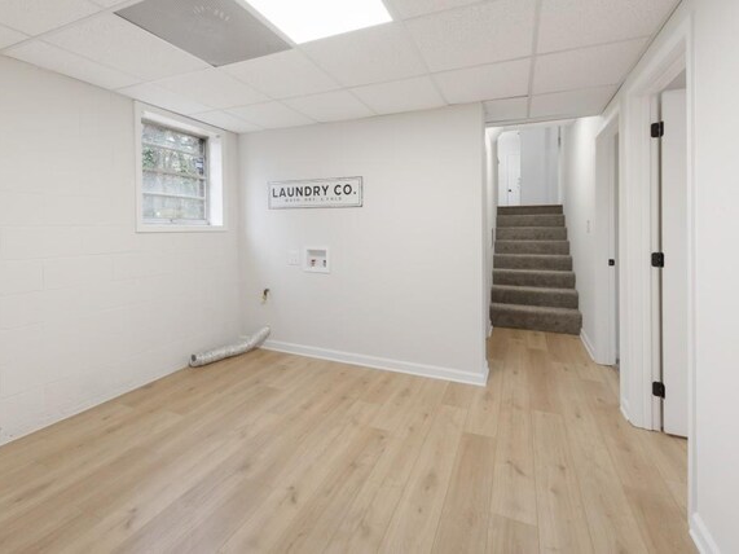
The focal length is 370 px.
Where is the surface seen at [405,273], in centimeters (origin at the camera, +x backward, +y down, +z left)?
(-339, -3, -33)

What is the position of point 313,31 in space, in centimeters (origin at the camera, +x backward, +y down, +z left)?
(-199, -132, 30)

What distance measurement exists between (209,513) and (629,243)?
2.84 metres

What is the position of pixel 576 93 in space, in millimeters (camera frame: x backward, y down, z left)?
(-2821, -1397, -1578)

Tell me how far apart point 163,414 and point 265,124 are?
2.76 metres

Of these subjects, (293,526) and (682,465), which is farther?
(682,465)

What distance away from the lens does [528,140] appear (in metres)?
8.18

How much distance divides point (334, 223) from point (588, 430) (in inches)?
105

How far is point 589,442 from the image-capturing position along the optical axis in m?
2.26

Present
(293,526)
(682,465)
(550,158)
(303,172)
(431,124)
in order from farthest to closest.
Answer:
1. (550,158)
2. (303,172)
3. (431,124)
4. (682,465)
5. (293,526)

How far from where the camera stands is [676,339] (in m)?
2.26

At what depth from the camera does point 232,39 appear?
6.78 feet

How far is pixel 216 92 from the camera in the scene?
112 inches

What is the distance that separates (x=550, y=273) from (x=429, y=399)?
339 cm

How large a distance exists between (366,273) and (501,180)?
6.38 meters

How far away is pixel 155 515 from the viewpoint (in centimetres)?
169

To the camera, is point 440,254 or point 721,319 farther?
point 440,254

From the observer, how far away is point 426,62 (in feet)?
7.59

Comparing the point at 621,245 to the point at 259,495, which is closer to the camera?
the point at 259,495

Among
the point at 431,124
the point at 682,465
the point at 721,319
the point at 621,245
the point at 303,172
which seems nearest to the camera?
the point at 721,319

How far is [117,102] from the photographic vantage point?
113 inches

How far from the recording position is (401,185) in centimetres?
334

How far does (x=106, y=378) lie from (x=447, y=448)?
2.59m
